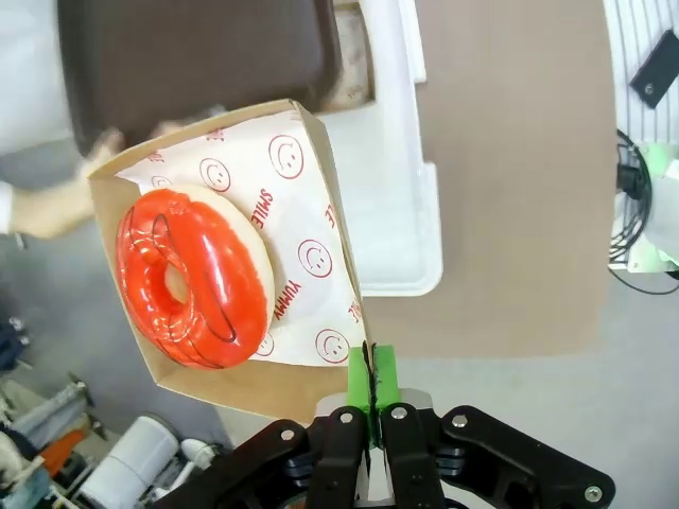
The photo places the red donut seen at (196, 275) at a depth of 15 centimetres.
The scene depth at the surface at (203, 466) is 243 centimetres.
Checking the surface at (633, 364) against the surface at (566, 318), the one with less depth is the surface at (566, 318).
The surface at (566, 318) and the red donut seen at (196, 275) sit about 54 centimetres from each other.
